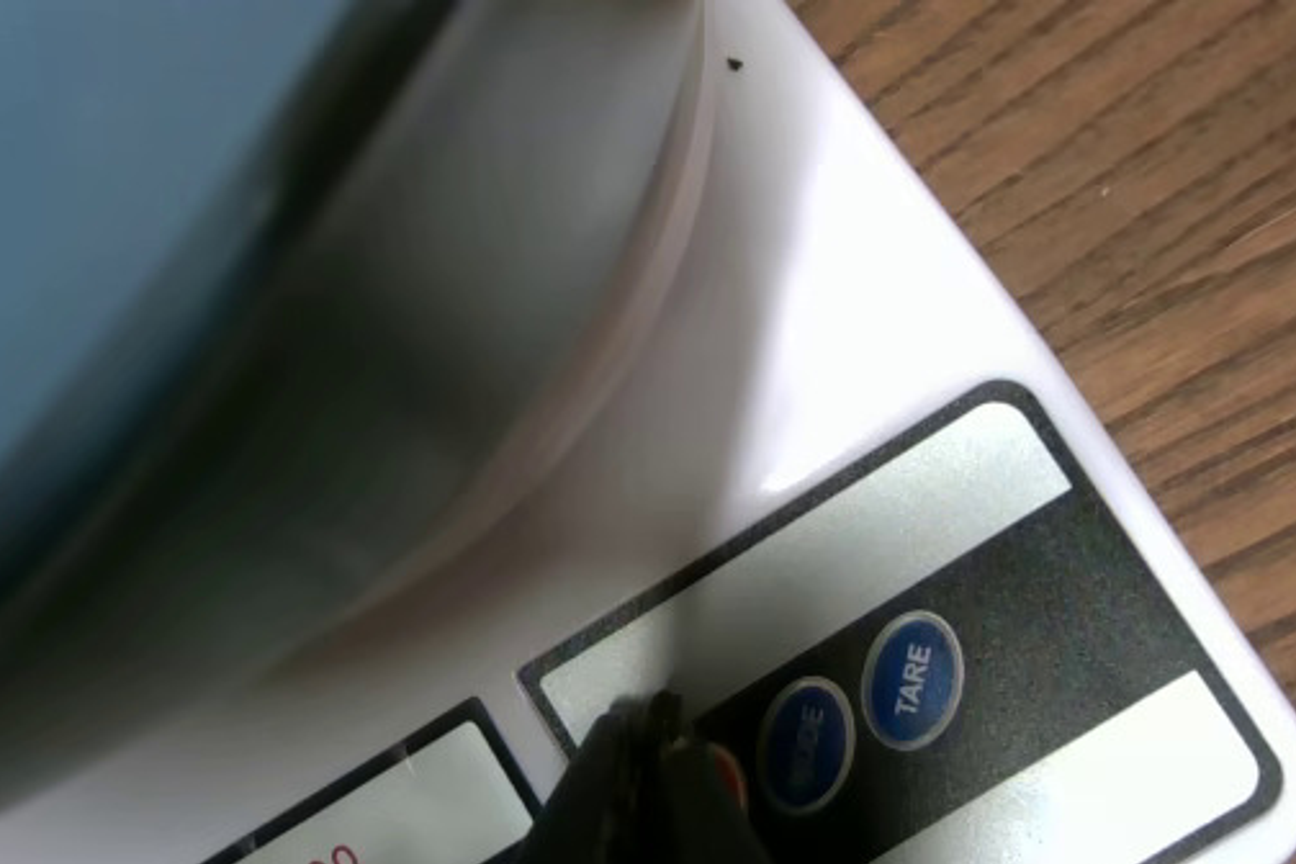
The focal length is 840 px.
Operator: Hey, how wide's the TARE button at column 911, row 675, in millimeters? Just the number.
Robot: 11
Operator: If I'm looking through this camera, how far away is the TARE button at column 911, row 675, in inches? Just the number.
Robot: 3.7
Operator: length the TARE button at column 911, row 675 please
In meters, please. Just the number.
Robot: 0.015
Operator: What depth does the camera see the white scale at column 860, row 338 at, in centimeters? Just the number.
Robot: 9.9
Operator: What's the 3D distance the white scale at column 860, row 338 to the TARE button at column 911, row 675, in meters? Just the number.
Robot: 0.039
